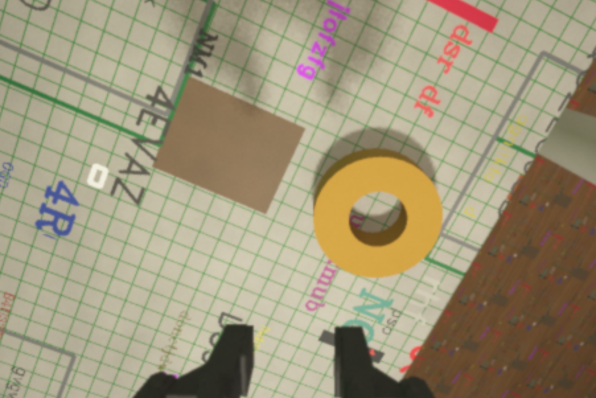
lateral correction for the roll of tape at 387,242	Right by 4.5 centimeters.
the roll of tape at 387,242 forward separation from fingertips along the tool axis	9.9 centimeters.
gripper translation to the surface at 405,146	Right by 5.5 centimeters / up by 4.4 centimeters / forward by 11.6 centimeters.
the surface at 159,35 vertical misalignment, end effector frame	Up by 10.4 centimeters.
side offset from the jaws to the surface at 159,35	Left by 7.6 centimeters.
